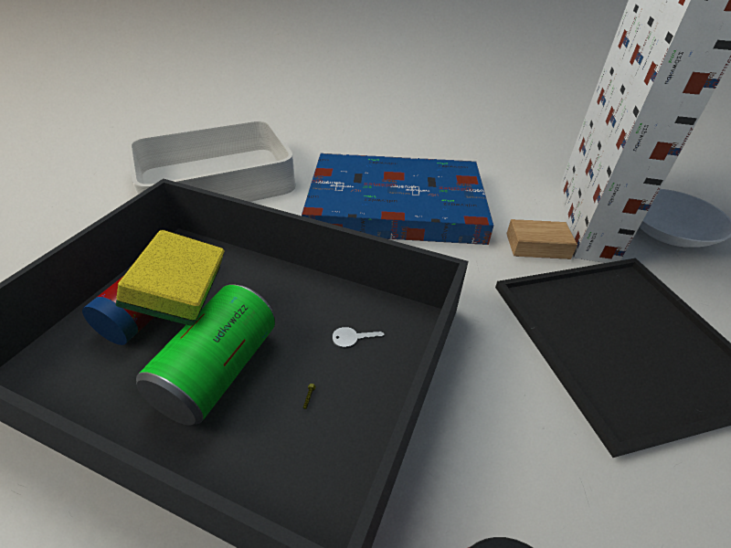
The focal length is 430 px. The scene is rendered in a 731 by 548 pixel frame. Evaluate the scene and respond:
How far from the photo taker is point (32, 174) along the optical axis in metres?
0.700

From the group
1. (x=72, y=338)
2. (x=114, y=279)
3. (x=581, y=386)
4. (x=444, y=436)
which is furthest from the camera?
(x=114, y=279)

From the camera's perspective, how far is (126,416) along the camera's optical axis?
15.17 inches

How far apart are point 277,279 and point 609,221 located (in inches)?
16.27

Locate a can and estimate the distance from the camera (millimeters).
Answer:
(206, 355), 364 millimeters

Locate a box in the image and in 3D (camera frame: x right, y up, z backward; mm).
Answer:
[401,197], at (51, 109, -613)

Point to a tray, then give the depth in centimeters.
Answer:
(627, 352), 45.4 centimeters

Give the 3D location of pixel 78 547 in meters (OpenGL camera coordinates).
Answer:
(-0.208, -0.198, -0.312)

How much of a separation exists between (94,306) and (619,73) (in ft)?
2.115

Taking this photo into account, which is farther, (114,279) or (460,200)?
(460,200)

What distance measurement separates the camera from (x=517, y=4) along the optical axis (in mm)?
1880

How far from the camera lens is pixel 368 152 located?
0.788 metres

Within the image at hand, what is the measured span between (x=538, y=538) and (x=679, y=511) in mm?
120

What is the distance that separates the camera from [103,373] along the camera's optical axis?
0.419 m

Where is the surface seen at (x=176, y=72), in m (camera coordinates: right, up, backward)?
(-0.479, 0.512, -1.092)

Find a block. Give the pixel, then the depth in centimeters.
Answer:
(541, 239), 55.8 centimeters

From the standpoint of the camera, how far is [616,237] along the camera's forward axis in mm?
540

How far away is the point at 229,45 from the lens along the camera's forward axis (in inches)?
50.76

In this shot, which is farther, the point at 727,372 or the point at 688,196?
the point at 688,196

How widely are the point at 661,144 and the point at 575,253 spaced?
16.2 cm

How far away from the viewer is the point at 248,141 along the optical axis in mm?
761
